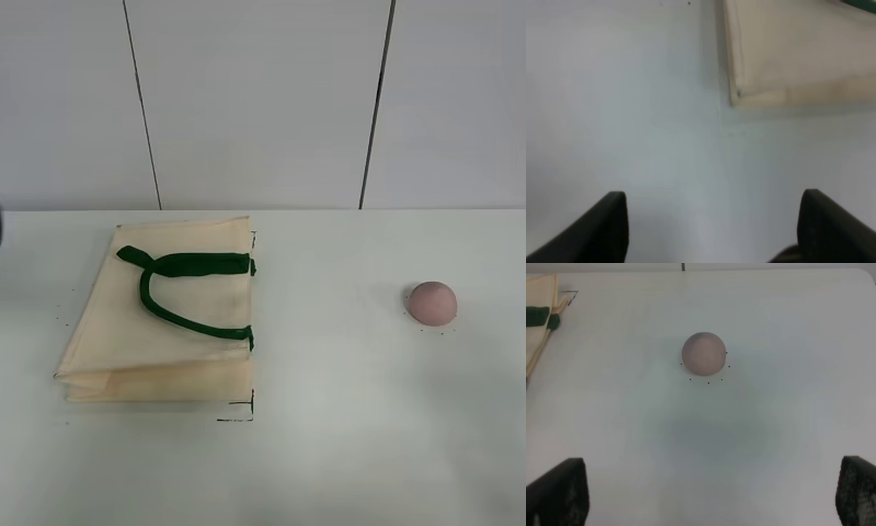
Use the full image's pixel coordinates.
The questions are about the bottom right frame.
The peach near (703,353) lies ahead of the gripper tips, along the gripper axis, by 34 centimeters.
